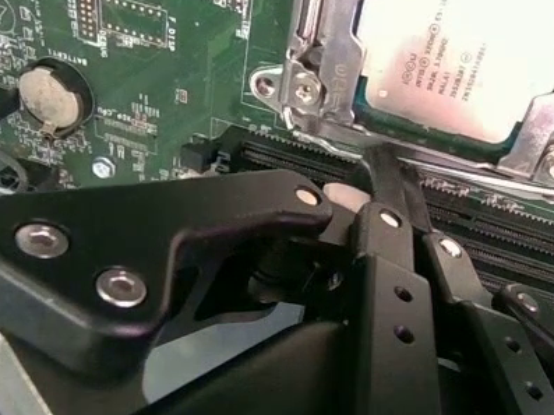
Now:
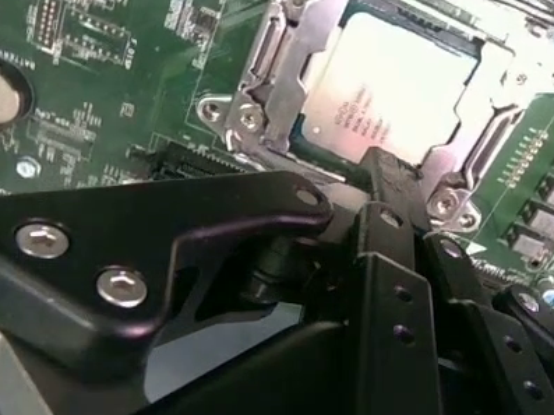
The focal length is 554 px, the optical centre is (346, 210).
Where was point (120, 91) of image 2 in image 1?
[171, 77]
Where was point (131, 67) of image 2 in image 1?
[176, 49]
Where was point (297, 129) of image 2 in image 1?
[361, 95]
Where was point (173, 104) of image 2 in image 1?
[226, 83]
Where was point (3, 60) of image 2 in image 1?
[58, 61]
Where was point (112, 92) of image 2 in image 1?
[163, 79]
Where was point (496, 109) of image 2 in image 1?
out of view
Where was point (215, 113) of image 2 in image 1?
[270, 88]
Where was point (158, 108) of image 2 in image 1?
[211, 90]
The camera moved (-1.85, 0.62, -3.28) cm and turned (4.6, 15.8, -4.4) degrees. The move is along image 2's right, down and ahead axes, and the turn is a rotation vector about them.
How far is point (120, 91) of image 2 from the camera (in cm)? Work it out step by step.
Same point in image 1: (171, 77)
Lens distortion: small
With the camera's turn undone = (171, 77) rotated by (-4.6, -15.8, 4.4) degrees = (-2, 88)
Shift in x = -2 - 120 = -122 px
Pixels from centre = -2 - 346 = -348 px
Depth = (focal length * move right - pixels from centre * move ahead) / shift = (554 * (-1.85) - (-348) * (-3.28)) / (-122) = (-1024.9 - 1141.44) / (-122) = -2166.34 / (-122) = 17.8 cm
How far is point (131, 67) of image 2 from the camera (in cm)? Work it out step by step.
Same point in image 1: (176, 49)
Lens distortion: small
With the camera's turn undone = (176, 49) rotated by (-4.6, -15.8, 4.4) degrees = (8, 59)
Shift in x = 8 - 131 = -123 px
Pixels from centre = 8 - 346 = -338 px
Depth = (focal length * move right - pixels from centre * move ahead) / shift = (554 * (-1.85) - (-338) * (-3.28)) / (-123) = (-1024.9 - 1108.64) / (-123) = -2133.54 / (-123) = 17.3 cm
